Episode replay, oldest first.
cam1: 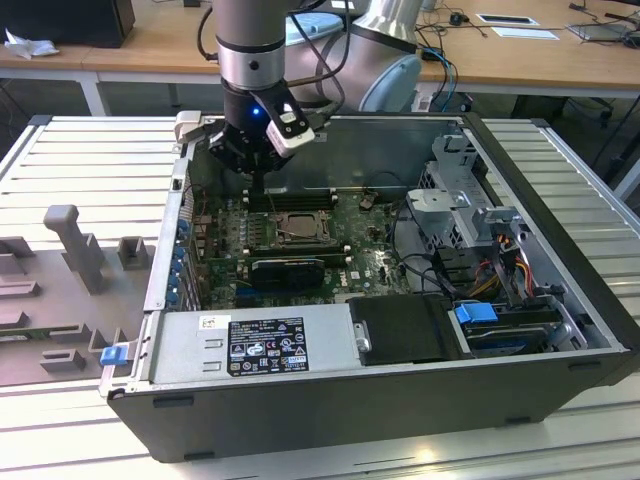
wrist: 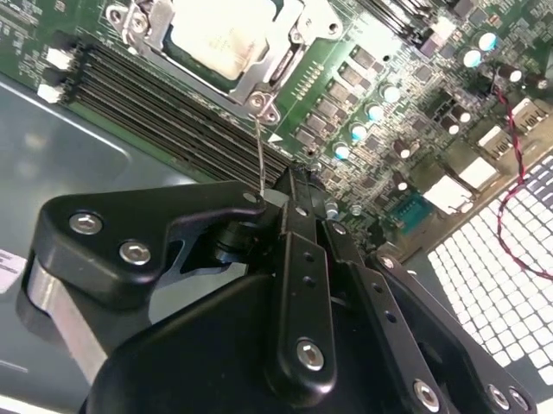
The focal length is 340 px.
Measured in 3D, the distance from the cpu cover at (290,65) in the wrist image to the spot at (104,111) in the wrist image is 11.0 cm.
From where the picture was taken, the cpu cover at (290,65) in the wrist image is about 17.7 cm away.
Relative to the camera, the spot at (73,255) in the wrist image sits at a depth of 6.4 cm.
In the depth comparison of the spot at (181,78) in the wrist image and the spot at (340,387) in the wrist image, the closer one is the spot at (340,387) in the wrist image.
